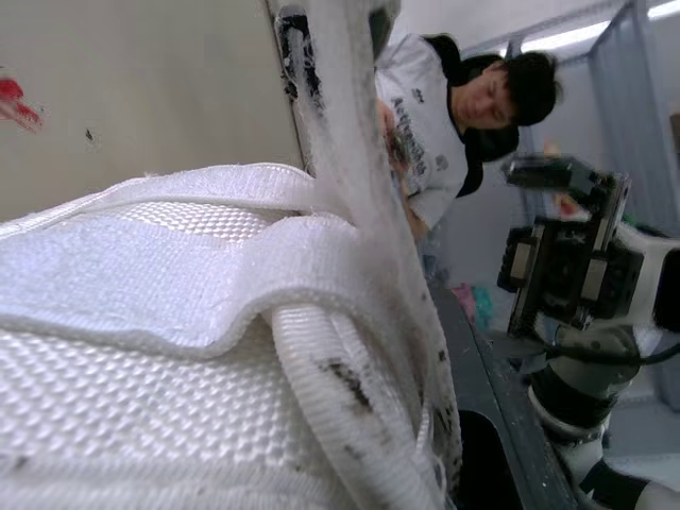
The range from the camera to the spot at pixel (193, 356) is 6 cm.
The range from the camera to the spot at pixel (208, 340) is 6 cm.
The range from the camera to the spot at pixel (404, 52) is 106 cm.
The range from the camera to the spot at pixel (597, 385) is 27 cm.
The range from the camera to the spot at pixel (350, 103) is 6 cm.
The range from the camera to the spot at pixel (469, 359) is 7 cm.
